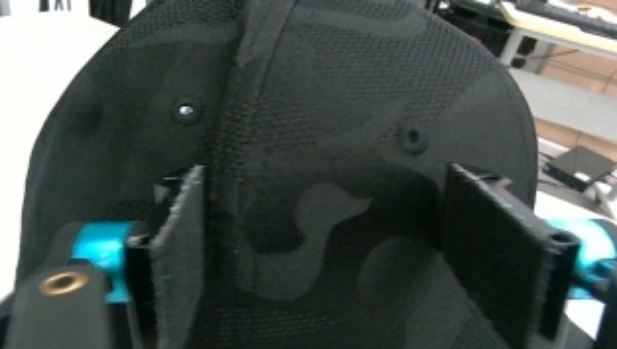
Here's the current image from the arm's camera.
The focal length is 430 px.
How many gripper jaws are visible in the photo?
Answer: Two gripper jaws are visible.
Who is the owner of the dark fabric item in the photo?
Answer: The photo does not show who owns the dark fabric item, so this cannot be determined.
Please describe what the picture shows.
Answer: The picture shows a close view of a dark, camouflage-patterned fabric item that appears to be a cap, positioned between the black jaws of a gripper with bright blue parts, with a white surface and some blurred furniture in the background.
Which has the larger depth value, the crown fabric at 310,109 or the spot at 588,164? Reply in plain English.
Answer: the spot at 588,164
